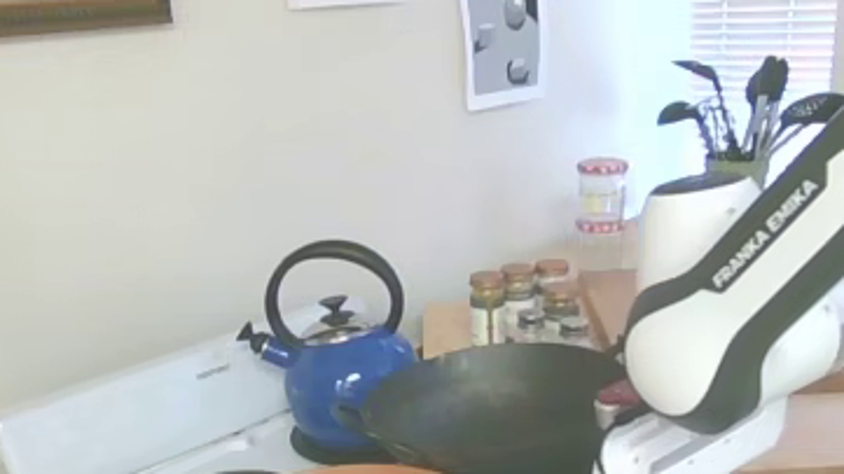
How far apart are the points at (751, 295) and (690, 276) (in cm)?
4.2
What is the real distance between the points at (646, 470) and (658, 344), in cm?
16.8
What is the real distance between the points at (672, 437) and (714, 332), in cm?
18.9
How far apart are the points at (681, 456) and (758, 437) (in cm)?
9.4
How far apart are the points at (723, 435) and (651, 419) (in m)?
0.080
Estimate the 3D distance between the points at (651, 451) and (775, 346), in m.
0.184
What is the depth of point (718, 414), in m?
0.546
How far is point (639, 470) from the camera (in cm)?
68.6
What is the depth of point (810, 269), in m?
0.471
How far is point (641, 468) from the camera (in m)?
0.687
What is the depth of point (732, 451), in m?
0.750
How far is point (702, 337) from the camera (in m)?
0.530
